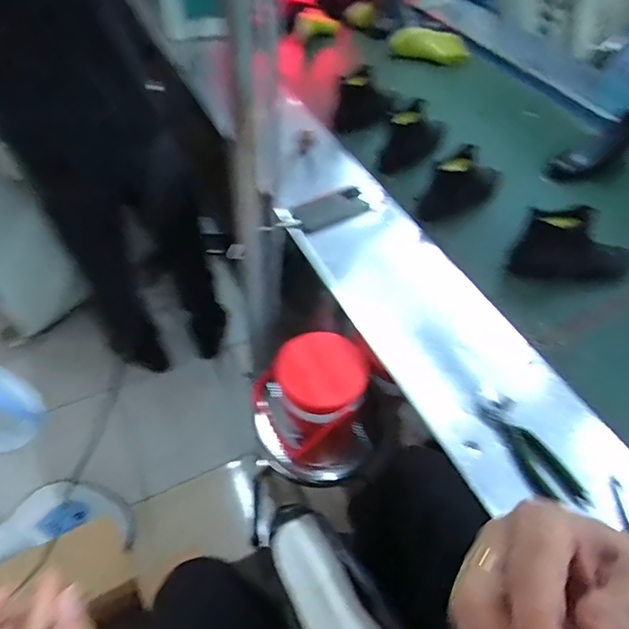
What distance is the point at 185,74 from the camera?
1.373 metres

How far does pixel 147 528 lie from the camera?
1.247 m

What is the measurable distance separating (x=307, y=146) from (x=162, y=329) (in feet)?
2.657

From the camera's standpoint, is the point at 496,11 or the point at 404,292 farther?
the point at 496,11

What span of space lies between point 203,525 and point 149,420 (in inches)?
17.78

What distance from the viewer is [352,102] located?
45.90 inches

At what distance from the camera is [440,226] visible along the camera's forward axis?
1.014 m

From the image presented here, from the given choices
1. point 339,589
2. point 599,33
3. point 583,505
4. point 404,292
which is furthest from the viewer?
point 599,33

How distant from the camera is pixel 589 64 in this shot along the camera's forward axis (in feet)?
5.619

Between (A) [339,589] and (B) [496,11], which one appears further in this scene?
(B) [496,11]

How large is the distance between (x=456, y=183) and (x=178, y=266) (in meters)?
0.900

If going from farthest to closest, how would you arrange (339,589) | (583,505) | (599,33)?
(599,33) → (583,505) → (339,589)

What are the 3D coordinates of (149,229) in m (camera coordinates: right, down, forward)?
(-0.489, -0.251, 1.374)

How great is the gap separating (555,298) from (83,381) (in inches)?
64.29

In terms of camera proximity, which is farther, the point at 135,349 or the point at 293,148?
the point at 135,349

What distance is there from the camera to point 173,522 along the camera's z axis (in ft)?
4.122

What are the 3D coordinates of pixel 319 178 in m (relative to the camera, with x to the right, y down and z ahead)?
(0.011, -0.331, 1.130)

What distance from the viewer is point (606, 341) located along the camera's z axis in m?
0.890

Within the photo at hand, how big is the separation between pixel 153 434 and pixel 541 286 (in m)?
1.275

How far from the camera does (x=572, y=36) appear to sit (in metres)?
1.552

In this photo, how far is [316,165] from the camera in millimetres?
1127

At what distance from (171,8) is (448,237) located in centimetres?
118.0

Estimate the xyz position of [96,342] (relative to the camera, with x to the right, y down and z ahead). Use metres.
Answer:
(-0.818, 0.103, 1.741)
